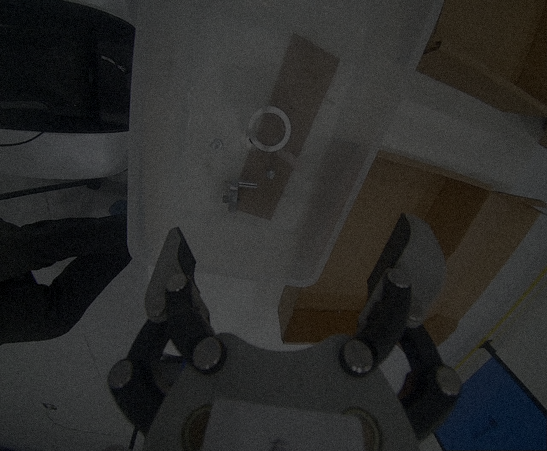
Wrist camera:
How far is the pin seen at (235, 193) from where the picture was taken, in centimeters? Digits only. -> 25.3
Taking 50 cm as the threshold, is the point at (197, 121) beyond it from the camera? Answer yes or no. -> no
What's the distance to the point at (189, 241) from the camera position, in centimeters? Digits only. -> 29.6
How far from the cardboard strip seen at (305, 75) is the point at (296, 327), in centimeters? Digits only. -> 37.6
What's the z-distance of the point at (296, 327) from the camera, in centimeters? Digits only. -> 35.6
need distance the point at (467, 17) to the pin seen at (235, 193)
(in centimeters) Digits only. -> 34.9
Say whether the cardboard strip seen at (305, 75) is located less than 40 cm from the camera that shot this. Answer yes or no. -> yes
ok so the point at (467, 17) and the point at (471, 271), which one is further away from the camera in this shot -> point at (471, 271)
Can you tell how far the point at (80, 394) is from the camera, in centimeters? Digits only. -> 157.6
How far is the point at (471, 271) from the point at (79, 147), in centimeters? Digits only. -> 100.1
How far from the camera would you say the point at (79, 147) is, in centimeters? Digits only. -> 50.2
